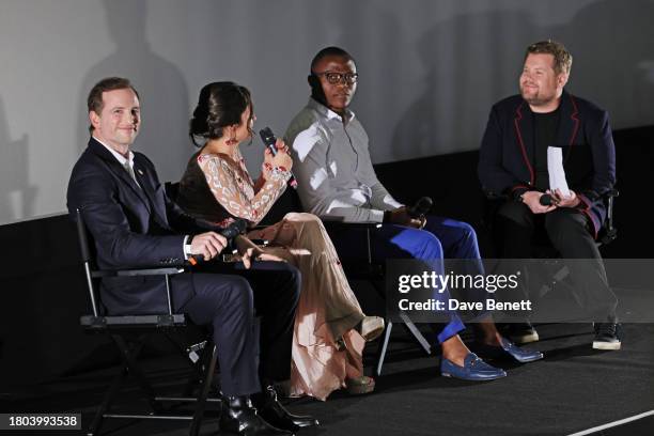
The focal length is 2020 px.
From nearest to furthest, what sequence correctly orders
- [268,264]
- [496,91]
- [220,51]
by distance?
[268,264] → [220,51] → [496,91]

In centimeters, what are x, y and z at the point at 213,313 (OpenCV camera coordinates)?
(-39, 33, 687)

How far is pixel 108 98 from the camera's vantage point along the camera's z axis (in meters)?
7.02

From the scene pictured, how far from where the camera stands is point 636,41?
12.7 m

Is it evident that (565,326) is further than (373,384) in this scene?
Yes

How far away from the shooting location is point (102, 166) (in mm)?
6886

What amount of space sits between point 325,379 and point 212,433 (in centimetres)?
83

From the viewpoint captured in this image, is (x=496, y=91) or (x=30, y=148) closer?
(x=30, y=148)

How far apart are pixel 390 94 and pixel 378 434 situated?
4.16 meters

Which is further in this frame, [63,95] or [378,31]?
[378,31]

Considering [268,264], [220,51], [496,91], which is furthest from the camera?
[496,91]

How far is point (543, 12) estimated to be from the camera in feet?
39.4

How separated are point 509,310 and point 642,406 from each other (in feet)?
7.64

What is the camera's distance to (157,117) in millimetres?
9045

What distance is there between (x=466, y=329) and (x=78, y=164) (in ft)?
10.8

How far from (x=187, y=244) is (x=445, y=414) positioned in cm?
124

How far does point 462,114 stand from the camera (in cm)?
1158

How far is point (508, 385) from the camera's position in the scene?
800cm

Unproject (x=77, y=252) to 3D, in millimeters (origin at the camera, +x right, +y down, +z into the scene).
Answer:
(-1086, 151, 8781)

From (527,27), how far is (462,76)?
624mm

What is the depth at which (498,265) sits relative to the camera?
374 inches

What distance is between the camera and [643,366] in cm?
838

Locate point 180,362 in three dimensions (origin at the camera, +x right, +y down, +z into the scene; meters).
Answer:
(-0.66, 0.65, 9.08)
